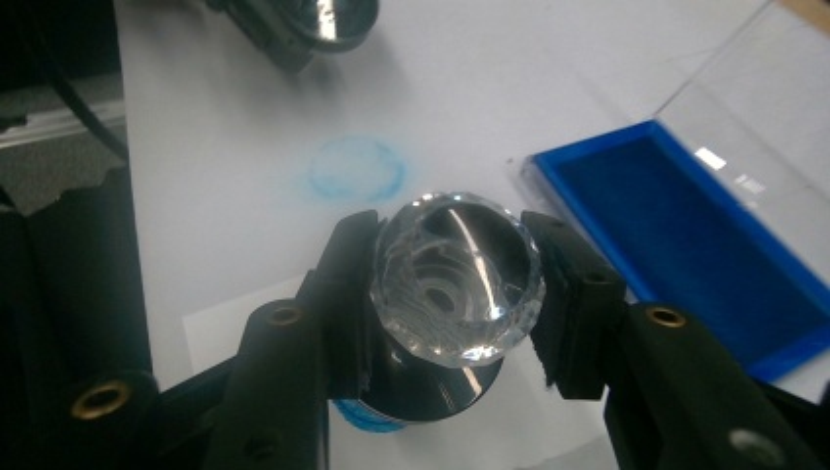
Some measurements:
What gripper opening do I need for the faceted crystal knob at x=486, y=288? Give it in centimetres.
about 3.4 centimetres

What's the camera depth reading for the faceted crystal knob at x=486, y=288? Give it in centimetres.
about 8.3 centimetres

